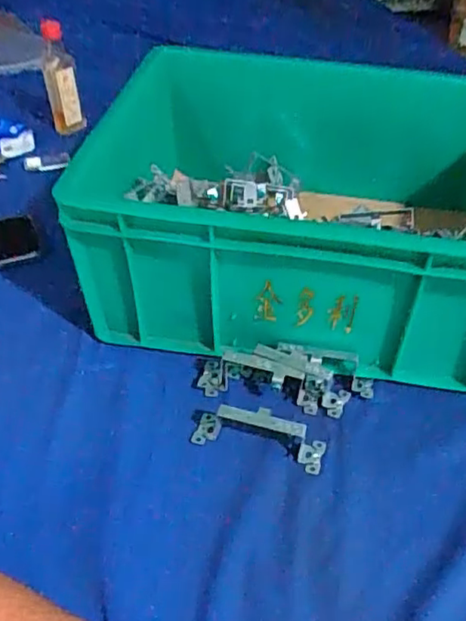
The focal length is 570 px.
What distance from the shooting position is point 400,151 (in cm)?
68.8

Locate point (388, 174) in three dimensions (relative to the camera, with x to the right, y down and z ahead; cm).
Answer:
(18.3, -15.1, 70.9)

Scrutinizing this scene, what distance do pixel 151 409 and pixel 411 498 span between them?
22.7cm

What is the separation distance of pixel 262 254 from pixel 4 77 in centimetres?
61.8

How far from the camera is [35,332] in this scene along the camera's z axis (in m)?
0.546

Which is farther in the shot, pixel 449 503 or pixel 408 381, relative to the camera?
pixel 408 381

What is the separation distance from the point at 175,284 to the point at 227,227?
0.088 meters

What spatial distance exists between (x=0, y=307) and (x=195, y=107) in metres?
0.311

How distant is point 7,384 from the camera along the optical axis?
1.684 feet

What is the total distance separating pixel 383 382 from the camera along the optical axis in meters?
0.499

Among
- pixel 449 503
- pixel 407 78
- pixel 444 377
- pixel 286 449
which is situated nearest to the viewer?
pixel 449 503

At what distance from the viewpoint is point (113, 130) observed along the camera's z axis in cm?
74.7

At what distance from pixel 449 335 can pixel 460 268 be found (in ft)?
0.228

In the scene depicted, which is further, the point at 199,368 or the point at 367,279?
the point at 199,368

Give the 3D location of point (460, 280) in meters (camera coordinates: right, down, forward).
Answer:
(0.167, -0.019, 0.426)

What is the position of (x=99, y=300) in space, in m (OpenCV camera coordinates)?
(-0.112, -0.004, 0.507)

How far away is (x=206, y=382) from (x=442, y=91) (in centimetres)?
38.5

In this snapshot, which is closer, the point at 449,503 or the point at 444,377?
the point at 449,503

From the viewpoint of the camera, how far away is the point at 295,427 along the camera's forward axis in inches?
16.89

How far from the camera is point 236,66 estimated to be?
2.070 ft

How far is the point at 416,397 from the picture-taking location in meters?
0.487

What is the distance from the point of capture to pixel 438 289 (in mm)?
436

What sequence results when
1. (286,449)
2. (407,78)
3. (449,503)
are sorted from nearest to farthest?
(449,503)
(286,449)
(407,78)
